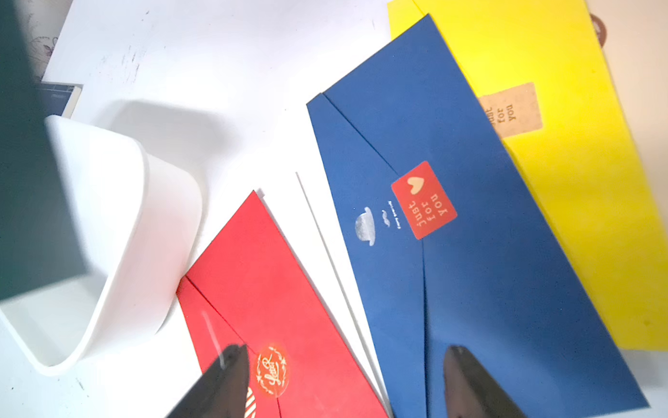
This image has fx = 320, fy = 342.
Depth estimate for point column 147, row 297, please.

Approx. 257 mm.

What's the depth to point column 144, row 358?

Approx. 287 mm.

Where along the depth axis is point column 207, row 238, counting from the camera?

Approx. 281 mm.

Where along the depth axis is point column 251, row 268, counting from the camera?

Approx. 249 mm.

